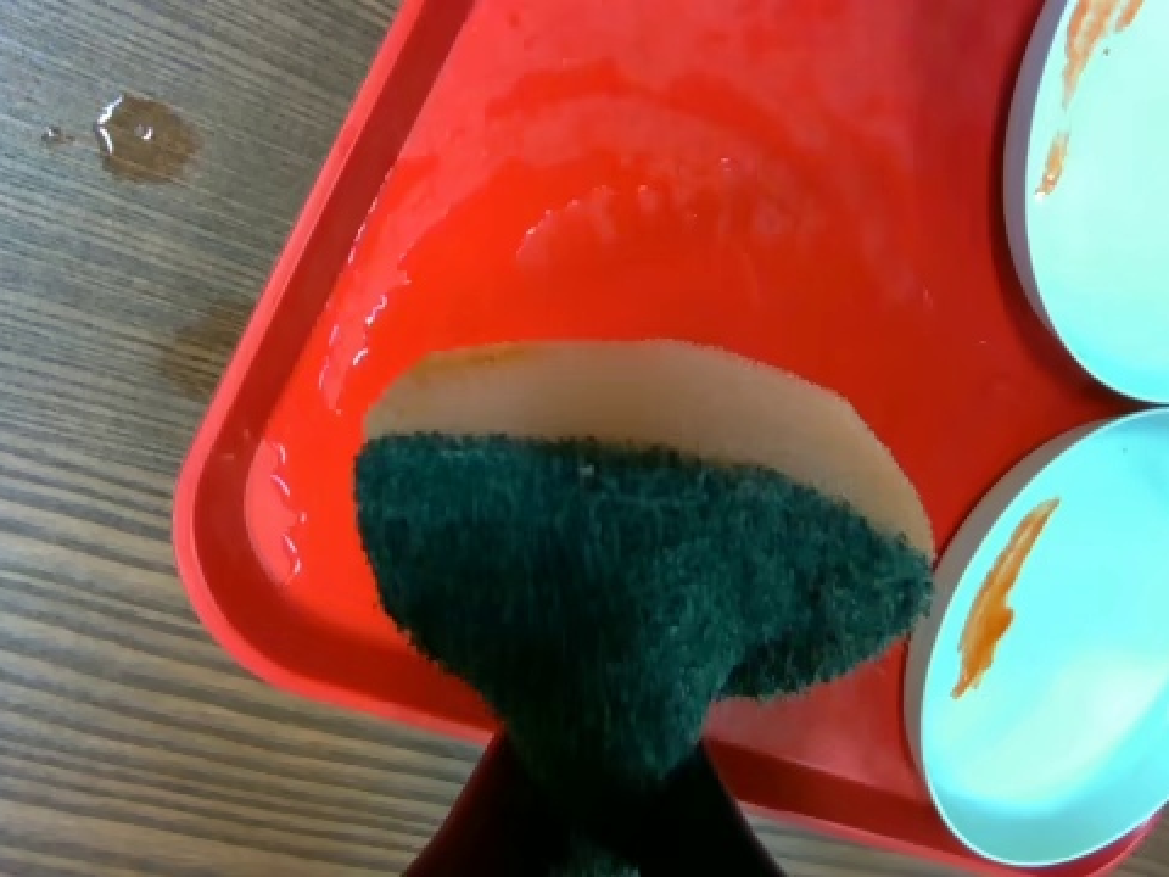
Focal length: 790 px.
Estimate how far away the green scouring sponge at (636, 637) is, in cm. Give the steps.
Physical size ~ 3.0 cm
Opposite edges: (628, 800), (647, 450)
Size in pixels = sqrt((647 - 628)**2 + (800 - 450)**2) = 351 px
Distance = focal length * physical size / size in pixels = 790 * 3.0 / 351 = 6.8 cm
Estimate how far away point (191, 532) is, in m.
0.177
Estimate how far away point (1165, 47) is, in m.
0.251
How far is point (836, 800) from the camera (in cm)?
28.1
